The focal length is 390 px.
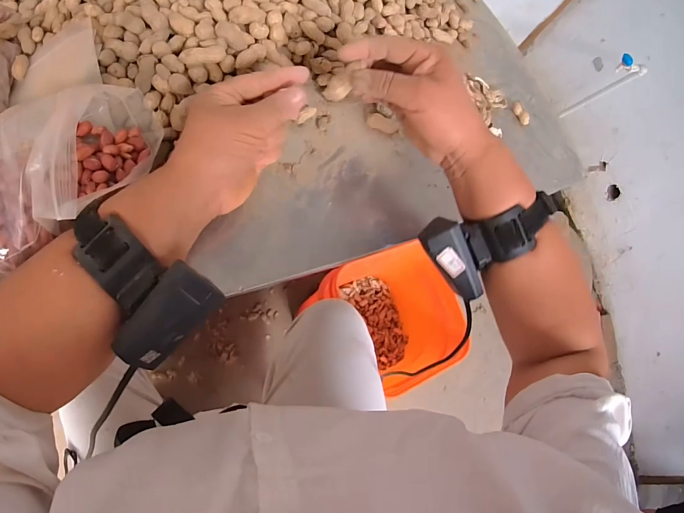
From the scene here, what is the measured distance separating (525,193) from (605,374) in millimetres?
168

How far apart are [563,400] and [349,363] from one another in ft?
1.26

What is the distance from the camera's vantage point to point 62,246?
0.611 feet

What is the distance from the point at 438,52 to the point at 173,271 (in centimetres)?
23.9

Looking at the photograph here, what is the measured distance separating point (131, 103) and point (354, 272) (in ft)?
2.79

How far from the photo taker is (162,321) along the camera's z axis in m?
0.20

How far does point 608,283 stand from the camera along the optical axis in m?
1.72

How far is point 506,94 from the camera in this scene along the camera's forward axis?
491 millimetres

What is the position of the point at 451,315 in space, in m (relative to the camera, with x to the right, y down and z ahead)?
(0.293, 0.152, 0.986)

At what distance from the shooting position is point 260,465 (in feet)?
0.69

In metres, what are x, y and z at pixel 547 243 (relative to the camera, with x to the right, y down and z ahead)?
(0.165, -0.009, 0.275)

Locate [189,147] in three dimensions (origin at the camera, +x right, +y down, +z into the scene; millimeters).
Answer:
(-96, -71, 228)

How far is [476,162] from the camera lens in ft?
0.88

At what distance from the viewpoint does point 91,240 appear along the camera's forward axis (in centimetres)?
18.8

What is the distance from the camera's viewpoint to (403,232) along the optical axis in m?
0.36

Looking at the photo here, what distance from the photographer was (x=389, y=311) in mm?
1096

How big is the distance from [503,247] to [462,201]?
0.169ft
